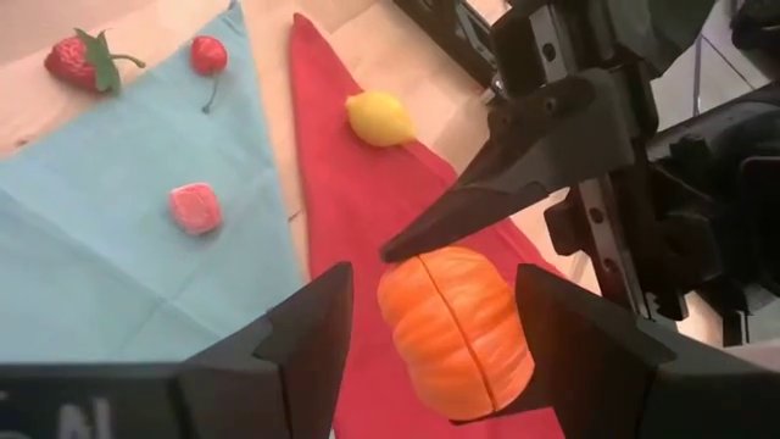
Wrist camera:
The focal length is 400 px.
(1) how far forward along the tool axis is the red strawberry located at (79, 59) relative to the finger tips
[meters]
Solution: 0.15 m
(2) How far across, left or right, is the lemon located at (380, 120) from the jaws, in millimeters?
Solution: left by 17 mm
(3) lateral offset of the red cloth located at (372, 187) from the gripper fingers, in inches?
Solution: left by 1 in
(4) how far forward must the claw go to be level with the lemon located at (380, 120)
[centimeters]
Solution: 22 cm
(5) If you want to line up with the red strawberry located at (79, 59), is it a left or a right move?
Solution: left
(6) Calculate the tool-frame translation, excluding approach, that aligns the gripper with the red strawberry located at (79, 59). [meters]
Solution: left by 0.19 m and up by 0.06 m
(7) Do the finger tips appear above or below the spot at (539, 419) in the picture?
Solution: above
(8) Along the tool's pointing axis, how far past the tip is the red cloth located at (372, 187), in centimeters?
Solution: 21 cm
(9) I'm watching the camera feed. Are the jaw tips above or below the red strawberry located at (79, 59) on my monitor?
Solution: below
